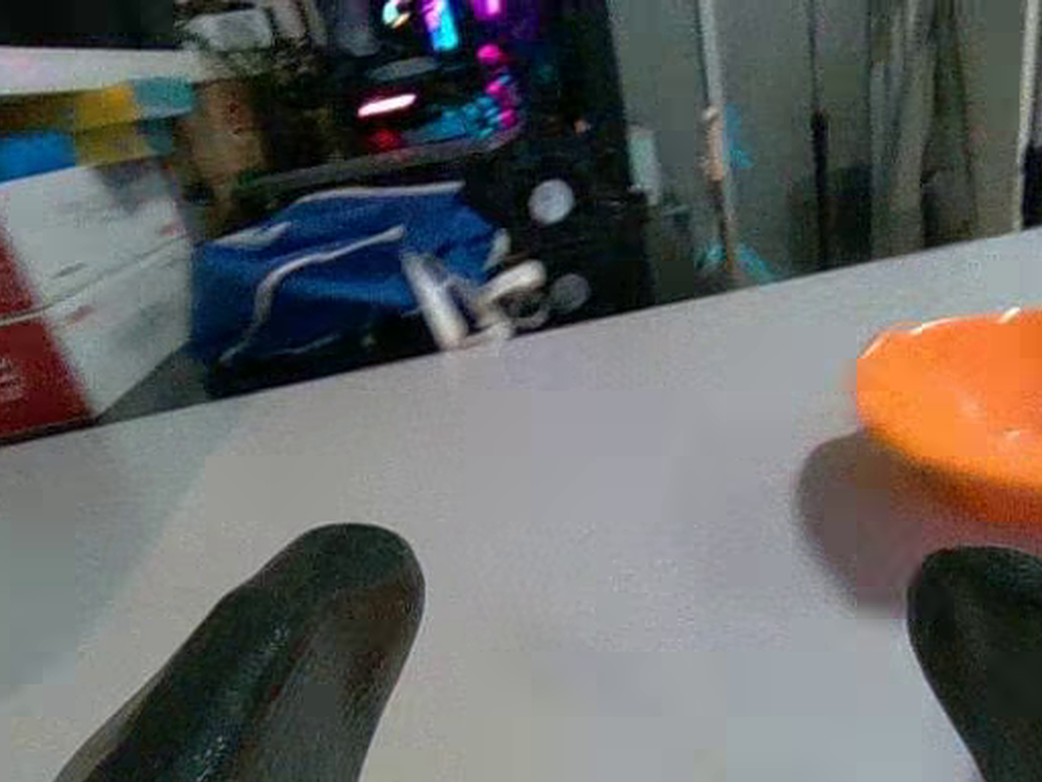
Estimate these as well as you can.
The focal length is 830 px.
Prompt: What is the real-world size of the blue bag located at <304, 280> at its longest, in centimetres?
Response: 29.4 centimetres or so.

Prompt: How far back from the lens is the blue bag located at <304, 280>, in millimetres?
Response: Estimated at 740 millimetres.

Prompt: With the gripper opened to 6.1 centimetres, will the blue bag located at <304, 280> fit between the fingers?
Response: No

